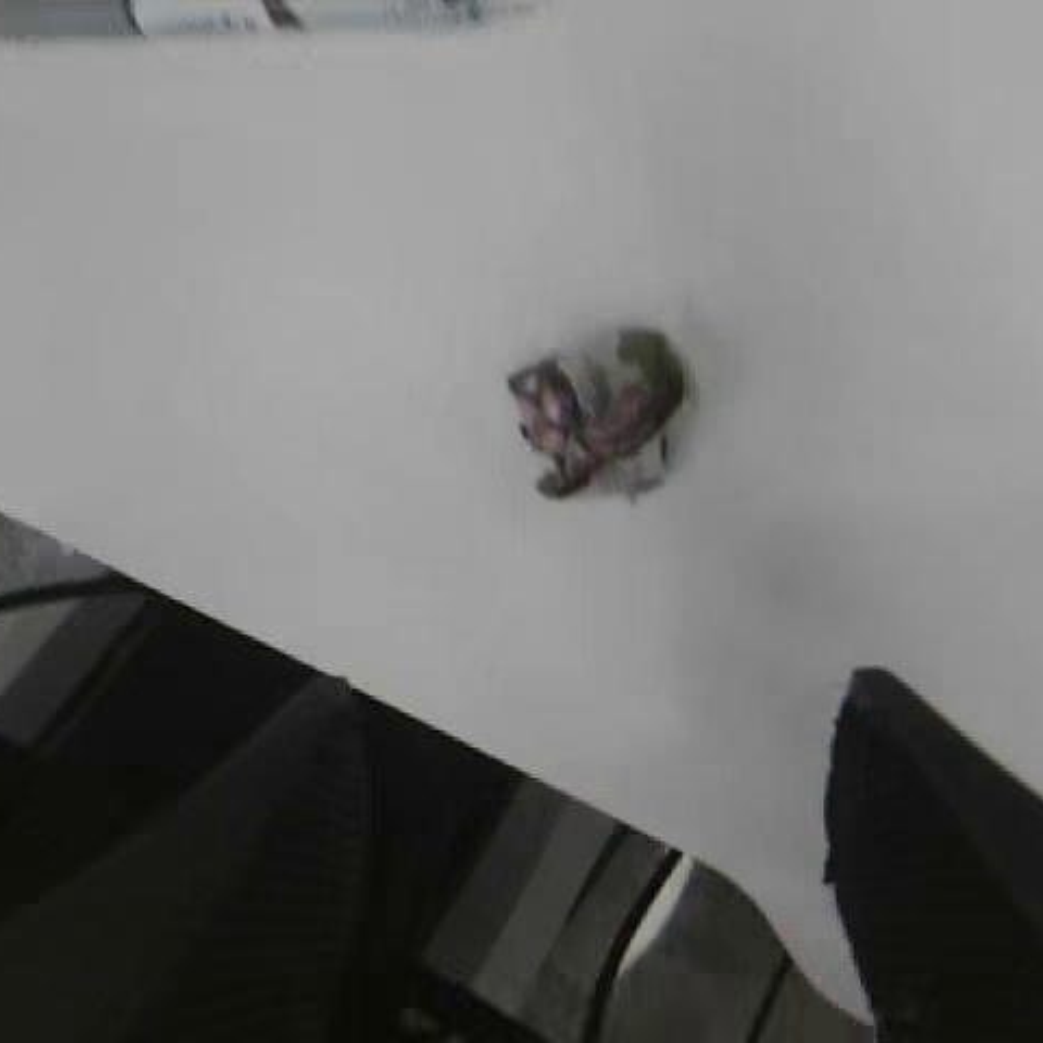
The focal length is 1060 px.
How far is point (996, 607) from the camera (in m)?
0.280
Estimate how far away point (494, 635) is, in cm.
30.2
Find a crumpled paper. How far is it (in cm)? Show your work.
Pixel: (600, 416)
Endpoints: (527, 443), (688, 391)
Span in pixels = √((688 - 527)² + (443 - 391)²) = 169 px
Actual span ≈ 4.3 cm
Distance from the camera = focal length · actual span / span in pixels = 1060 · 4.3 / 169 = 27.0 cm
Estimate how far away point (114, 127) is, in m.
0.280
